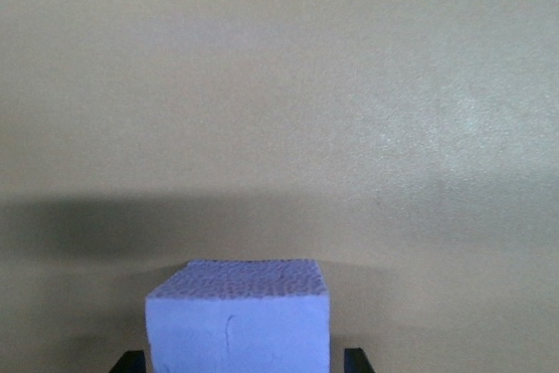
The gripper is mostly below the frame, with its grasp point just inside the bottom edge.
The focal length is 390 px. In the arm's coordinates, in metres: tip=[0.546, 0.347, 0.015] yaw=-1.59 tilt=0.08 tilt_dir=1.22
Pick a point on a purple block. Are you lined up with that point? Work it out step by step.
Purple block: pixel (238, 352)
Where the gripper would land: (244, 358)
Offset right in the image: about 0.004 m
Offset up in the image: about 0.021 m
Image right, in the arm's axes = (cos(yaw), sin(yaw)) = (cos(-1.59), sin(-1.59)) = (-0.019, -1.000)
Image up, in the arm's axes = (-sin(yaw), cos(yaw)) = (1.000, -0.019)
Move = offset right * image right + offset up * image up = 0.004 * (-0.019, -1.000) + 0.021 * (1.000, -0.019) = (0.021, -0.004) m
New position = tip + move = (0.546, 0.347) + (0.021, -0.004) = (0.567, 0.343) m
Distance to move = sqrt(0.021^2 + (-0.004)^2) = 0.021 m
Lined up (within 0.02 m)? 0.021 >= 0.02, so no
